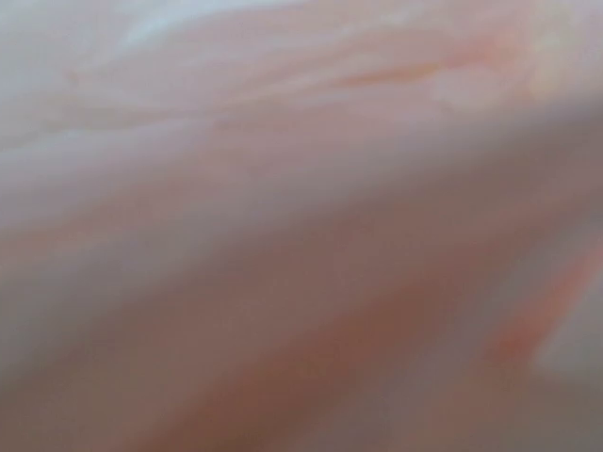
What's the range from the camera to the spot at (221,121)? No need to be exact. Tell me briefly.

Depth: 157 millimetres.

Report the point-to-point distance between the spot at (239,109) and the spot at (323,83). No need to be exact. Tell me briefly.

Roughly 40 millimetres.

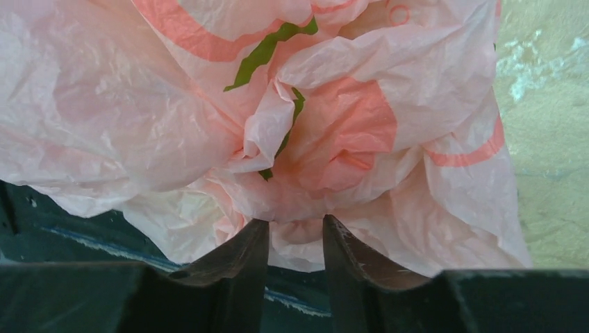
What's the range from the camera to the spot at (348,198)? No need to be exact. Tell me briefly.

Depth: 138 millimetres.

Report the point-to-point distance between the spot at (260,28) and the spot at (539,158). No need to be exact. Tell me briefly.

Roughly 151 millimetres.

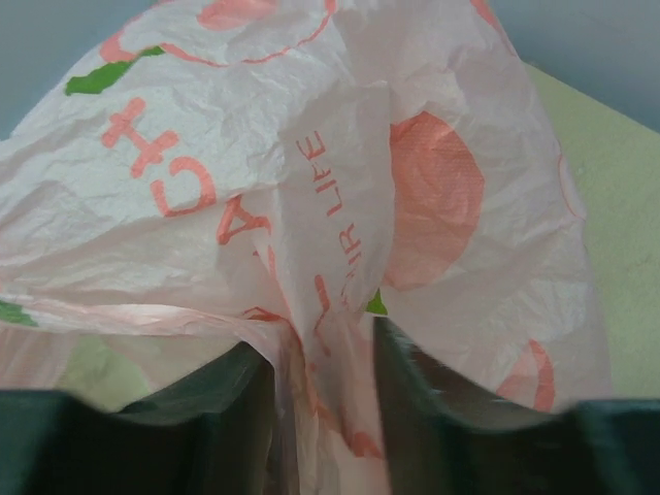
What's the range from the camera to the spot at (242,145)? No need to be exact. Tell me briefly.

Depth: 111 millimetres.

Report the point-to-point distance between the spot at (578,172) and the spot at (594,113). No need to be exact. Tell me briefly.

Roughly 54 millimetres.

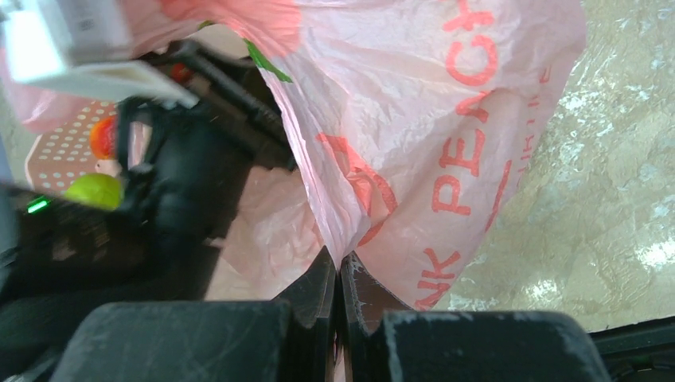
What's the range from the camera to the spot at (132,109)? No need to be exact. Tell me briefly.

Depth: 177 millimetres.

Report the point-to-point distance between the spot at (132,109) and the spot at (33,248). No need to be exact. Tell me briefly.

Roughly 93 millimetres.

